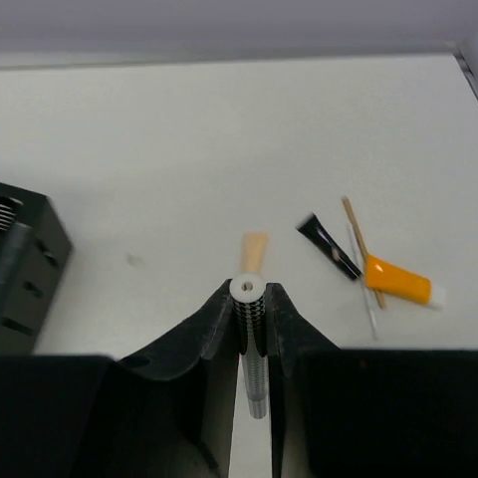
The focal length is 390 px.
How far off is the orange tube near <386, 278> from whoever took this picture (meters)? 0.484 meters
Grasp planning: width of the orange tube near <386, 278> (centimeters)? 3.4 centimeters
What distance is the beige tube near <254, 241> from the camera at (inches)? 18.0 inches
